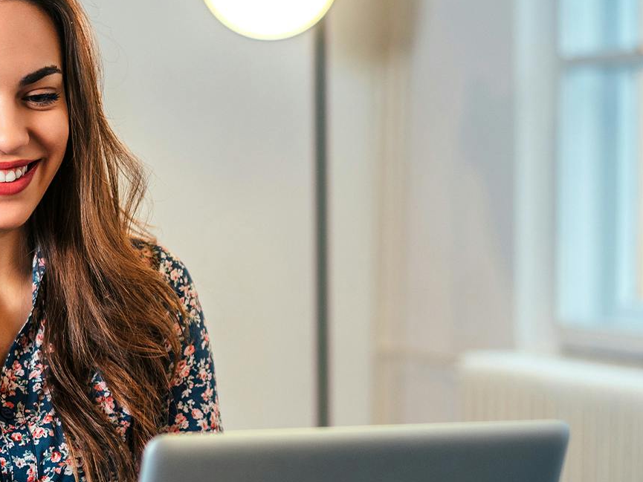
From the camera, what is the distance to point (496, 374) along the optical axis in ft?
11.1

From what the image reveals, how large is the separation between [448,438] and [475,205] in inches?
111

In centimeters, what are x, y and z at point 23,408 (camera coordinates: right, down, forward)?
(-36, 20, 158)

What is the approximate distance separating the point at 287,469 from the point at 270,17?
2401 millimetres

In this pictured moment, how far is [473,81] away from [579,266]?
1.96ft

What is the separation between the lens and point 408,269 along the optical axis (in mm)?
4036

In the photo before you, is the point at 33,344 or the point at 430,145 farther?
the point at 430,145

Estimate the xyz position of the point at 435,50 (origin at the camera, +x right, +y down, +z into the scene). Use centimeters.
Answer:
(33, -55, 389)

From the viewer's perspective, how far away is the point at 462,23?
12.4ft

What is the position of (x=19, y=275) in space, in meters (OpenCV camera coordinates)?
(-0.40, 0.05, 1.74)

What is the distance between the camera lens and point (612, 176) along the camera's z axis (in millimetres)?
3462

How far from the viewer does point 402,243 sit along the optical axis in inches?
160

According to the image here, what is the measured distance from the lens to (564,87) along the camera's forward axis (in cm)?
356

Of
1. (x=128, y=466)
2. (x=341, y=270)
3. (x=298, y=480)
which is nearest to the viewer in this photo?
(x=298, y=480)

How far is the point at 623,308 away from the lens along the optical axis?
3.43m

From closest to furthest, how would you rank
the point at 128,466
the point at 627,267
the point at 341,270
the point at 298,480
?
the point at 298,480, the point at 128,466, the point at 627,267, the point at 341,270

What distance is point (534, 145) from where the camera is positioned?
3582mm

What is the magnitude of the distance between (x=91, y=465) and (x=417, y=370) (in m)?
2.50

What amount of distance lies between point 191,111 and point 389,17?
695 millimetres

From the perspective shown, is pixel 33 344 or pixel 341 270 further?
pixel 341 270

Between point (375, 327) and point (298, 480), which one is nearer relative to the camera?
point (298, 480)

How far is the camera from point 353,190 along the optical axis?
4077mm

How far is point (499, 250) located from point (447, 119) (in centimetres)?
44
